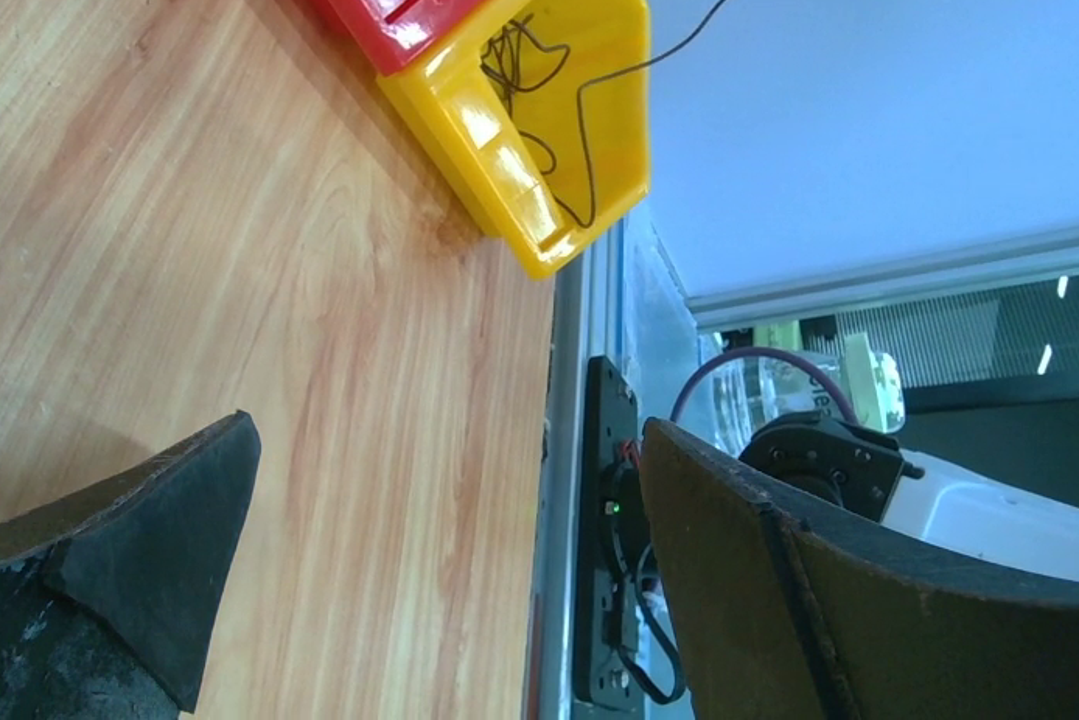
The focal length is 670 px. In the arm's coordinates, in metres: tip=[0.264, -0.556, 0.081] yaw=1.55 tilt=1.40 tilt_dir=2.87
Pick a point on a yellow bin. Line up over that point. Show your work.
Yellow bin: pixel (588, 13)
Going straight down, the gripper lands at: (244, 465)
Offset right in the picture ≈ 0.150 m
Offset up in the picture ≈ 0.275 m
Picture right, in the arm's axes = (cos(yaw), sin(yaw)) = (cos(1.55), sin(1.55)) = (0.021, 1.000)
Picture up, in the arm's axes = (-sin(yaw), cos(yaw)) = (-1.000, 0.021)
Move = offset right * picture right + offset up * picture up = 0.150 * (0.021, 1.000) + 0.275 * (-1.000, 0.021) = (-0.272, 0.156) m
New position = tip + move = (0.264, -0.556) + (-0.272, 0.156) = (-0.008, -0.400) m
Length of the move = sqrt((-0.272)^2 + 0.156^2) = 0.314 m
Lined up before the move (within 0.02 m)? 0.314 >= 0.02, so no
